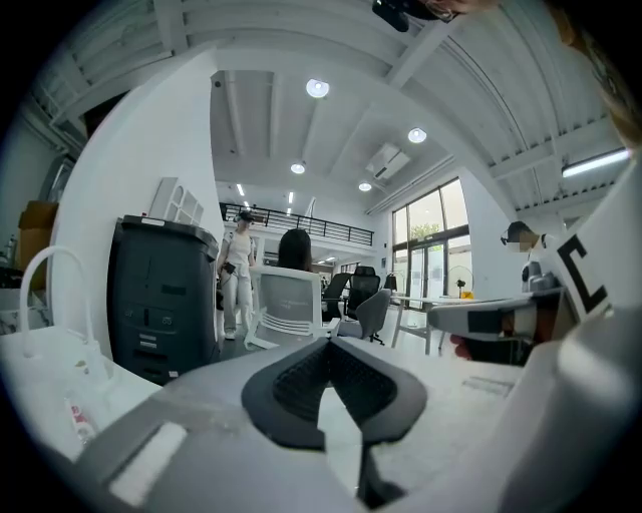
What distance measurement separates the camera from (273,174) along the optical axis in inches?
203.68

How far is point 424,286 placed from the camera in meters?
4.26

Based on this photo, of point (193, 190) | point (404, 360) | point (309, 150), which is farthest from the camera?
point (309, 150)

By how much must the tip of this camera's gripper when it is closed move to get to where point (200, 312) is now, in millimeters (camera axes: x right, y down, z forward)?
(-650, 225, 527)

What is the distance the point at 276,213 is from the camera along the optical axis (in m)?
5.78

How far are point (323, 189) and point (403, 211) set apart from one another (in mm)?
3283

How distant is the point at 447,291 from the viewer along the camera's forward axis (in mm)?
3493

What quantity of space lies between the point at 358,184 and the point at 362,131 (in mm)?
2203

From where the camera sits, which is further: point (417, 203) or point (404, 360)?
point (417, 203)

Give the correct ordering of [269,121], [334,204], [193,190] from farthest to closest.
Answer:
[334,204] > [269,121] > [193,190]

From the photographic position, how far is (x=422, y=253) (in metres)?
4.50

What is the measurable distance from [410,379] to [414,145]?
5697 millimetres

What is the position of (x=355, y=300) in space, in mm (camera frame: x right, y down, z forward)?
(480, 616, 2181)

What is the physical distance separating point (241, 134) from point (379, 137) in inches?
176.91

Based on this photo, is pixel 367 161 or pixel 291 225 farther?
pixel 291 225

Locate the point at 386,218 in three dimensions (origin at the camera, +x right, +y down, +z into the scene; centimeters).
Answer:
(255.4, -161.6, 573.3)

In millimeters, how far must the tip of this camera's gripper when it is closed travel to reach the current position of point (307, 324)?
760

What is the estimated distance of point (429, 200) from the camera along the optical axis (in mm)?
4327

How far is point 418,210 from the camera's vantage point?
4734mm

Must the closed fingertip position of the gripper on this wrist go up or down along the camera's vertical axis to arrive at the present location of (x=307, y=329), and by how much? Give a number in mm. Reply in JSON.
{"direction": "down", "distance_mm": 335}

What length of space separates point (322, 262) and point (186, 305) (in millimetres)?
6269

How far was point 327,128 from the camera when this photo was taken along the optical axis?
375.4cm

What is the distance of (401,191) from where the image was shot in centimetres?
468.9

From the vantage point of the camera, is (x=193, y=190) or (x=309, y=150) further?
(x=309, y=150)

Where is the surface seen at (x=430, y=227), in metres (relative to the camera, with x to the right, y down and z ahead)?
(3.467, -1.002, 4.238)

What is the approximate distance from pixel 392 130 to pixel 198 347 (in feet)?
18.48

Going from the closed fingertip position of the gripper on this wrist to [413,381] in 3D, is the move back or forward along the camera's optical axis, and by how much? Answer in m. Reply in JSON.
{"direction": "back", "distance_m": 0.061}
